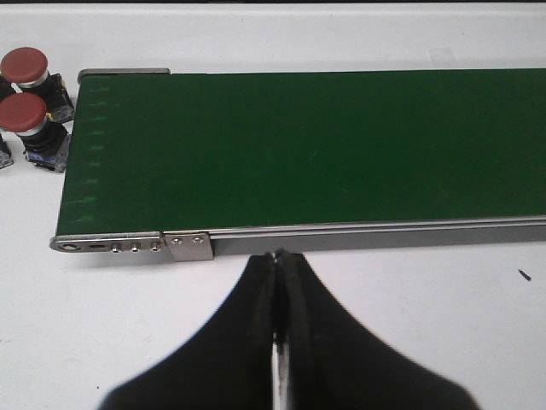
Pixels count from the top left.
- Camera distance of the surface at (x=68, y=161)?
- about 0.331 m
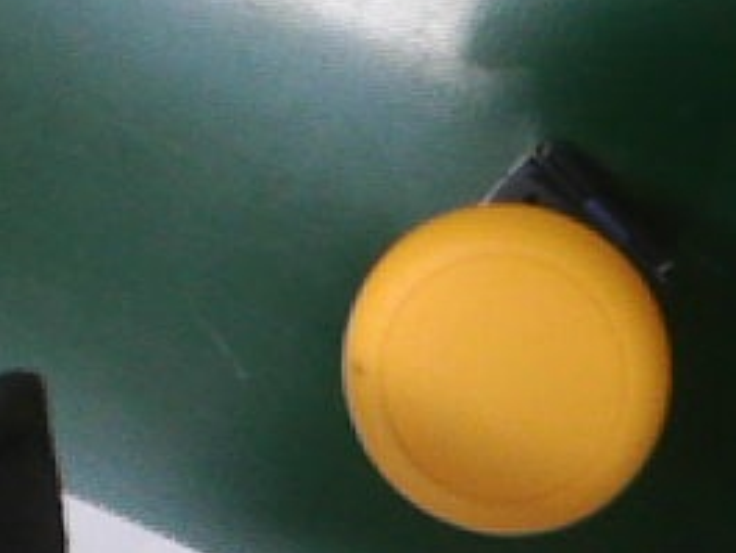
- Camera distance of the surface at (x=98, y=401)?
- about 0.249 m
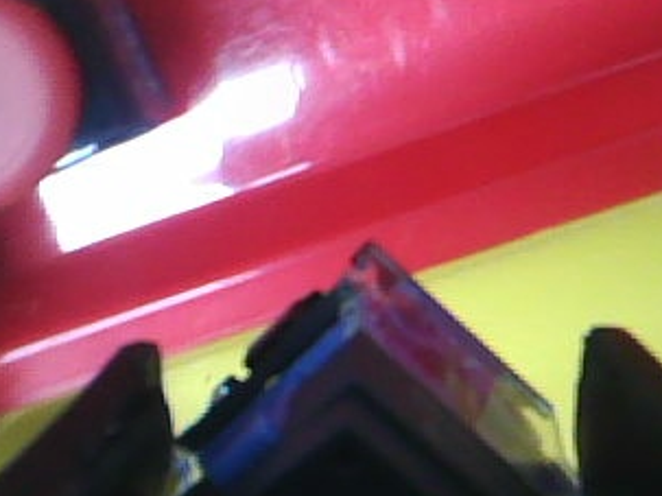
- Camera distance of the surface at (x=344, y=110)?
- about 0.254 m
